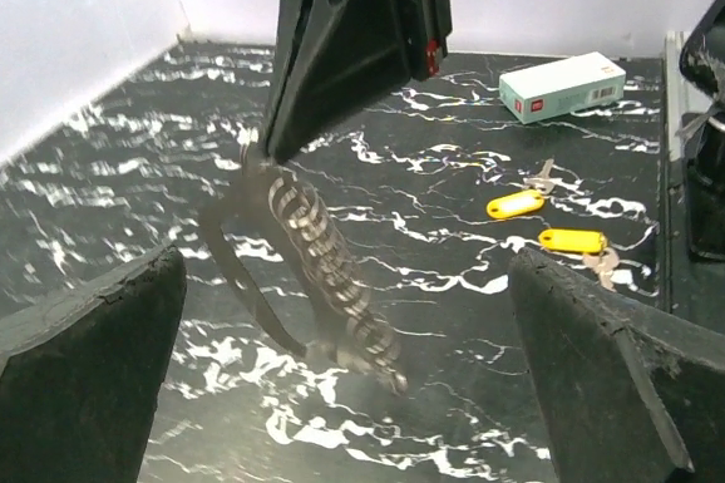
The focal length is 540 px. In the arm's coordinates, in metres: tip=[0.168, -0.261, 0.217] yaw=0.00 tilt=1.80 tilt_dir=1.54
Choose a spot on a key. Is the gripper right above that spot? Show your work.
Key: at (601, 262)
Going straight down, the gripper lands: below the picture
Gap right in the picture ≈ 0.164 m
Gap up in the picture ≈ 0.178 m
Picture right, in the arm's axes = (cos(yaw), sin(yaw)) = (cos(0.00), sin(0.00)) = (1.000, 0.000)
Picture up, in the arm's axes = (-sin(yaw), cos(yaw)) = (0.000, 1.000)
Move = gap right × picture right + gap up × picture up = 0.164 × (1.000, 0.000) + 0.178 × (0.000, 1.000) = (0.164, 0.178) m
Target = tip + move = (0.168, -0.261) + (0.164, 0.178) = (0.332, -0.083) m
Distance to move = √(0.164² + 0.178²) = 0.242 m
Lined up (within 0.02 m)? 0.242 ≥ 0.02, so no
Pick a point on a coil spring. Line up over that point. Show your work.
Coil spring: at (299, 208)
Going straight down, the gripper lands: below the picture
Gap right in the picture ≈ -0.030 m
Gap up in the picture ≈ 0.096 m
Picture right, in the arm's axes = (cos(yaw), sin(yaw)) = (cos(0.00), sin(0.00)) = (1.000, 0.000)
Picture up, in the arm's axes = (-sin(yaw), cos(yaw)) = (0.000, 1.000)
Move = gap right × picture right + gap up × picture up = -0.030 × (1.000, 0.000) + 0.096 × (0.000, 1.000) = (-0.030, 0.096) m
Target = tip + move = (0.168, -0.261) + (-0.030, 0.096) = (0.138, -0.165) m
Distance to move = √((-0.030)² + 0.096²) = 0.101 m
Already lined up (within 0.02 m)? 0.101 ≥ 0.02, so no
